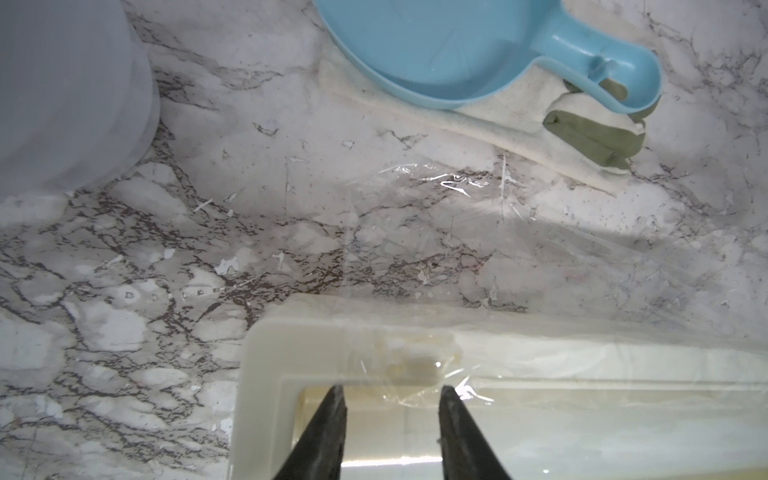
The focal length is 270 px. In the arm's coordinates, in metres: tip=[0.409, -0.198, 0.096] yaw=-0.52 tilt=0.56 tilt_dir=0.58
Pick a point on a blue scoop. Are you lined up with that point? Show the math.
Blue scoop: pixel (441, 52)
Going straight down, the gripper lands at: (352, 332)
Offset right in the image ≈ 0.055 m
Offset up in the image ≈ 0.168 m
Image right, in the arm's axes = (cos(yaw), sin(yaw)) = (cos(-0.52), sin(-0.52)) = (0.868, -0.497)
Image up, in the arm's axes = (-sin(yaw), cos(yaw)) = (0.497, 0.868)
Move = offset right * image right + offset up * image up = 0.055 * (0.868, -0.497) + 0.168 * (0.497, 0.868) = (0.131, 0.118) m
Goal = tip + move = (0.409, -0.198) + (0.131, 0.118) = (0.540, -0.080) m
Distance to move = sqrt(0.131^2 + 0.118^2) = 0.176 m
Lined up (within 0.02 m)? 0.176 >= 0.02, so no
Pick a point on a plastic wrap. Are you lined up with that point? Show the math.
Plastic wrap: pixel (484, 301)
Going straight down, the gripper lands at: (352, 332)
Offset right in the image ≈ 0.095 m
Offset up in the image ≈ 0.014 m
Image right, in the arm's axes = (cos(yaw), sin(yaw)) = (cos(-0.52), sin(-0.52)) = (0.868, -0.497)
Image up, in the arm's axes = (-sin(yaw), cos(yaw)) = (0.497, 0.868)
Move = offset right * image right + offset up * image up = 0.095 * (0.868, -0.497) + 0.014 * (0.497, 0.868) = (0.089, -0.035) m
Goal = tip + move = (0.409, -0.198) + (0.089, -0.035) = (0.498, -0.233) m
Distance to move = sqrt(0.089^2 + (-0.035)^2) = 0.096 m
Lined up (within 0.02 m)? 0.096 >= 0.02, so no
